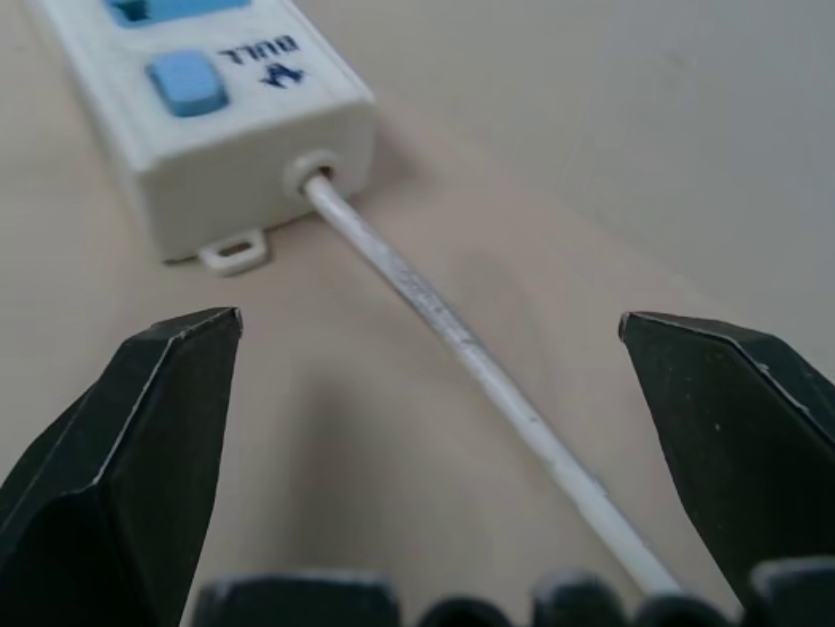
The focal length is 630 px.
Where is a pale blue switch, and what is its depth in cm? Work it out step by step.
Pixel: (185, 75)
Edges: (160, 96), (216, 68)
Span in pixels = sqrt((216 - 160)**2 + (96 - 68)**2) = 63 px
Real span ~ 1.4 cm
Distance from the camera = focal length * real span / span in pixels = 630 * 1.4 / 63 = 14.0 cm
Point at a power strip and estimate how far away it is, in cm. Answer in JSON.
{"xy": [220, 97], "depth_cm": 13.7}
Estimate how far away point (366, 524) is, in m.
0.124
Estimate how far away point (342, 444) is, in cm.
13.3
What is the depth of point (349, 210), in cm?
15.2
